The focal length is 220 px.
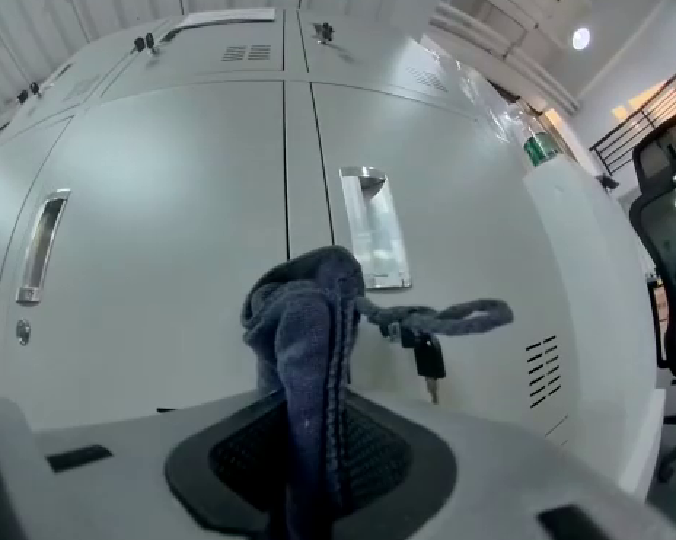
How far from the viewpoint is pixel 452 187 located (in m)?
0.210

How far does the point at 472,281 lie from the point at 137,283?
0.256 metres

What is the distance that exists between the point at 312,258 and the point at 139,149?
0.656 ft

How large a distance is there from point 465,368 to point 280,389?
0.448 feet

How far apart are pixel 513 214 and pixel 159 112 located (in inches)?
16.36

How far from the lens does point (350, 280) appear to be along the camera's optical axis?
106 mm

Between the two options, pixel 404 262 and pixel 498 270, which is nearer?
pixel 404 262

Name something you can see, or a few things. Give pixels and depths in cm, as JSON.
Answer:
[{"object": "dark blue cloth", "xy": [300, 323], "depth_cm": 9.2}, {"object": "recessed handle", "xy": [369, 224], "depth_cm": 16.7}, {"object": "grey locker door", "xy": [471, 274], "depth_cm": 17.9}, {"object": "key", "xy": [429, 355], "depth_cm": 11.9}]

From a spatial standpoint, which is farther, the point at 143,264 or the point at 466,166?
the point at 466,166

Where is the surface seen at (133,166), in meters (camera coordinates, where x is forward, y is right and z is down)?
(0.135, -0.176, -0.093)

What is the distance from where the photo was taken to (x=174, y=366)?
0.338ft

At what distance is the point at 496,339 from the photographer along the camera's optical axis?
162 millimetres

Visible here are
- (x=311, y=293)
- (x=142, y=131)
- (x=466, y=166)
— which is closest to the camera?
(x=311, y=293)

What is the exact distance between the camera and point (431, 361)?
0.116 meters

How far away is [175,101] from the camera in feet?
0.555

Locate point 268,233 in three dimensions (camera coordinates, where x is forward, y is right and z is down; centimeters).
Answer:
(14.5, -4.7, -2.5)

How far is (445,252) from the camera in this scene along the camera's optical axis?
0.178 m

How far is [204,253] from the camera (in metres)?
0.130
